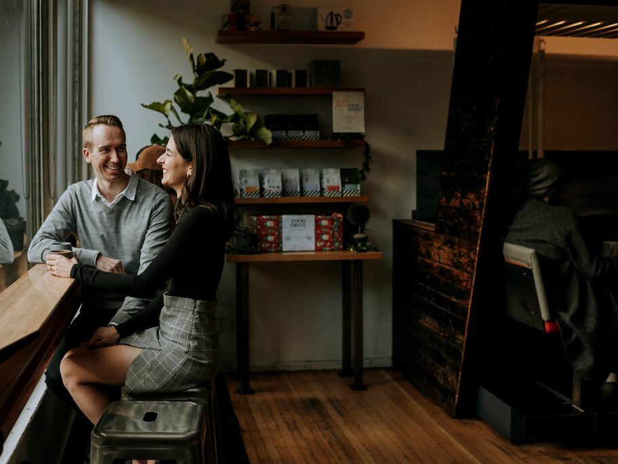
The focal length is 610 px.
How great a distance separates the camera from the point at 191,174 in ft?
7.04

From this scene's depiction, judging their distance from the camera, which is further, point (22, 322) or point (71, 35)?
point (71, 35)

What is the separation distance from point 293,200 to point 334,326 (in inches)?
40.8

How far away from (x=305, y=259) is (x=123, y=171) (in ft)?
5.26

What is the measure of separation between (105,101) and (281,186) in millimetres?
1342

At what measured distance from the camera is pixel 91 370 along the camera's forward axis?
2052 millimetres

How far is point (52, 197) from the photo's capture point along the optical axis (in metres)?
3.54

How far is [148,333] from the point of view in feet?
7.00

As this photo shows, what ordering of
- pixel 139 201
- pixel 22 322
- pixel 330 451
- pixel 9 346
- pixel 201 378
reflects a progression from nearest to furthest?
pixel 9 346 → pixel 22 322 → pixel 201 378 → pixel 139 201 → pixel 330 451

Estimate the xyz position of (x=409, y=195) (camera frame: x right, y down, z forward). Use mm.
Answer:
(753, -276, 4593)

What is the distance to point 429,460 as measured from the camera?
2.97 m

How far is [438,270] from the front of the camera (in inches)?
147

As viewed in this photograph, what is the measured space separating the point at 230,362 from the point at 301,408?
2.90 feet

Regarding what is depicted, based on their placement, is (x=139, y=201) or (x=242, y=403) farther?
(x=242, y=403)

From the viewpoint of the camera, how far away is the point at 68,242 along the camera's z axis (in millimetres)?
2542

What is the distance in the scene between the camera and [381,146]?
4532 mm

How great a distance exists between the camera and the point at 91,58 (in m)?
4.17

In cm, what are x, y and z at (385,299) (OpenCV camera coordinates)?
(58, 51, 464)

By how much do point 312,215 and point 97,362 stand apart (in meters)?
2.32

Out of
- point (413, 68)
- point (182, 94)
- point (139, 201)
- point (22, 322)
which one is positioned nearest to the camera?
point (22, 322)

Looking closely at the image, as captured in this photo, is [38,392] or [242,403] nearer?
[38,392]

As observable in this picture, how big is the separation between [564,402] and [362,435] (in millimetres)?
1101

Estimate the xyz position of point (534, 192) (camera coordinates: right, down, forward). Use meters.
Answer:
(1.26, -0.22, 3.44)
